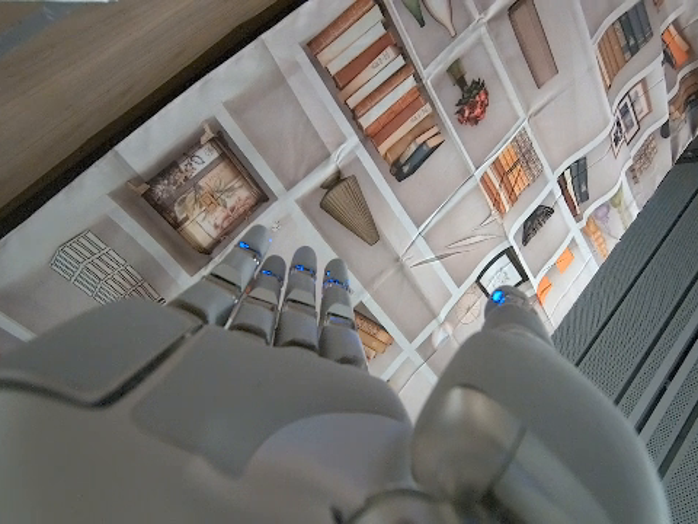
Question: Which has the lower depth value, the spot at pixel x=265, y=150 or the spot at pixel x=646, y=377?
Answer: the spot at pixel x=265, y=150

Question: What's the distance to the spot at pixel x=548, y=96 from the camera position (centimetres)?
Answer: 69.0 centimeters

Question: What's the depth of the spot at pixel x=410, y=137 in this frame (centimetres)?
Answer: 58.0 centimeters

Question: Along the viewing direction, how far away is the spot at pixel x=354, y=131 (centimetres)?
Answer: 54.5 centimeters

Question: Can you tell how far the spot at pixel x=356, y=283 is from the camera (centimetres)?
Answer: 58.6 centimeters

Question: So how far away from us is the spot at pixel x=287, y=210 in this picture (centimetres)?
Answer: 53.1 centimeters

